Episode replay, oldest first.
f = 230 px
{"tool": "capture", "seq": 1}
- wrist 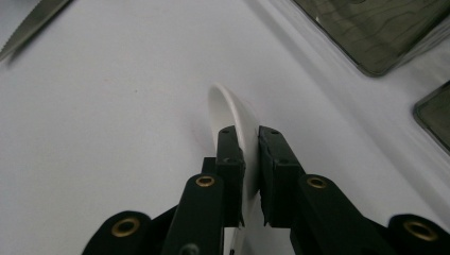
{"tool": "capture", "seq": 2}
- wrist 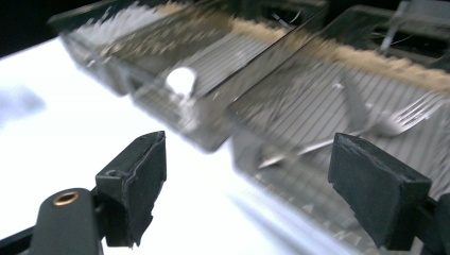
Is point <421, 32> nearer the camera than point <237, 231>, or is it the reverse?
point <237, 231>
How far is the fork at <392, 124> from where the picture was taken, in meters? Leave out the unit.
0.254
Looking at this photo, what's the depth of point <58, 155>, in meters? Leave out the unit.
0.265
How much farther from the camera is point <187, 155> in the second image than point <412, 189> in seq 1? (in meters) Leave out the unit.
0.129
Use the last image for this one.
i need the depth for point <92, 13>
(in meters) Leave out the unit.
0.391
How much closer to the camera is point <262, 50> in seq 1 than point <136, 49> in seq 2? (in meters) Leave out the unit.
0.151
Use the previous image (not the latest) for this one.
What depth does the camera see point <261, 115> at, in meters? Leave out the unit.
0.136
